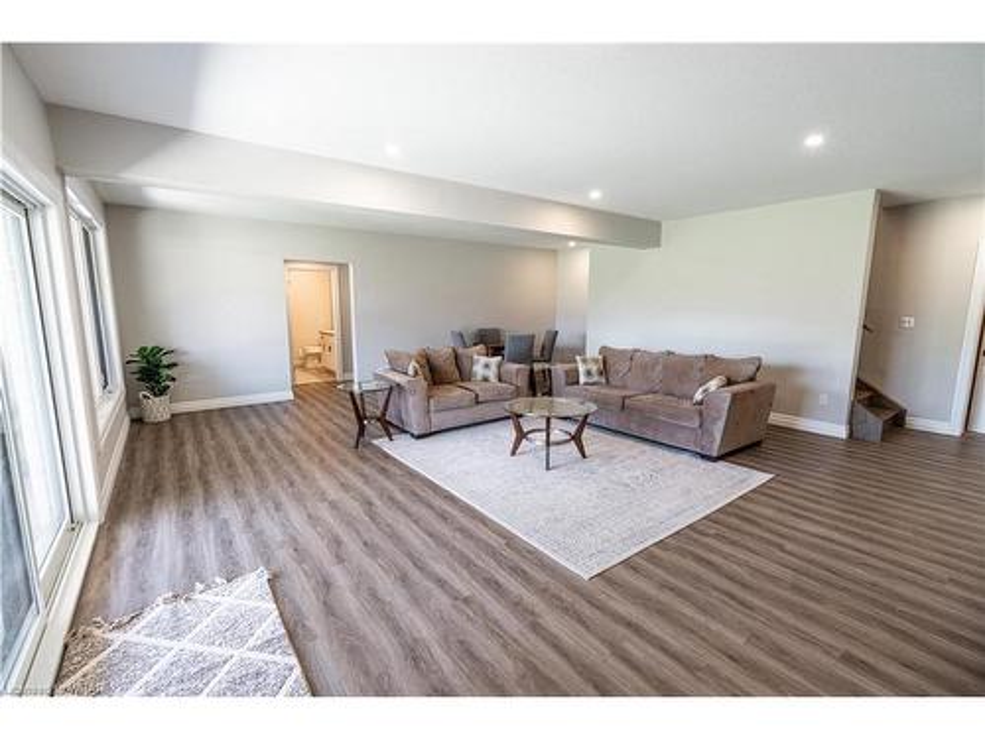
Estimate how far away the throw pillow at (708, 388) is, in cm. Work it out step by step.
Edge pixels: (692, 401), (726, 377)
Actual size ≈ 39.6 cm
Size in pixels = sqrt((726 - 692)^2 + (401 - 377)^2) = 42 px
Focal length ≈ 430 px
Depth = focal length * actual size / size in pixels = 430 * 39.6 / 42 = 405.4 cm
